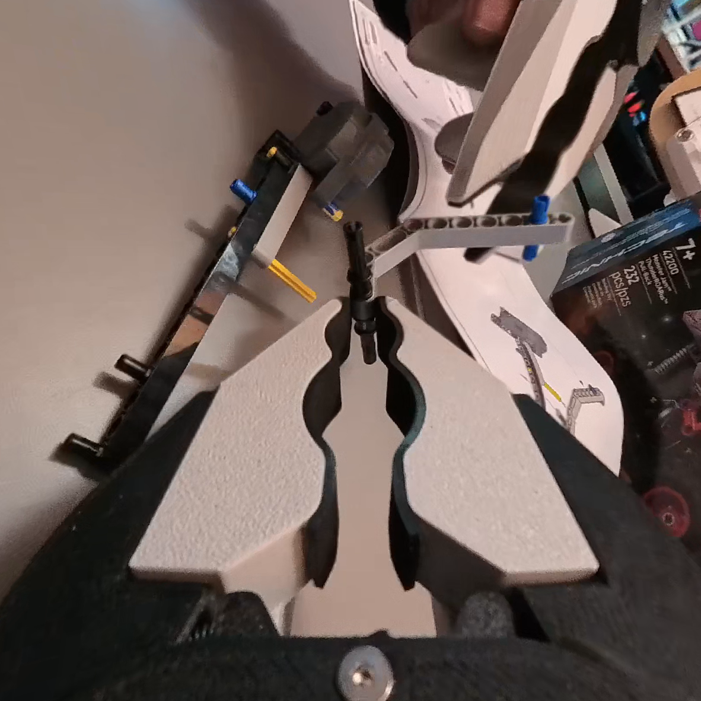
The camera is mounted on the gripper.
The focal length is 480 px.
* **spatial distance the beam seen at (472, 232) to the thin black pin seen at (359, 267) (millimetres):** 44
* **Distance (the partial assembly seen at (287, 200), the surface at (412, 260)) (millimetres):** 95
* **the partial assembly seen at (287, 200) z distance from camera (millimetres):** 176
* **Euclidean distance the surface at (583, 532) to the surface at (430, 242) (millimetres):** 112
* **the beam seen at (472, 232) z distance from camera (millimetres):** 153
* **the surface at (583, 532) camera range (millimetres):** 68
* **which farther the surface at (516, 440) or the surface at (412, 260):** surface at (412, 260)
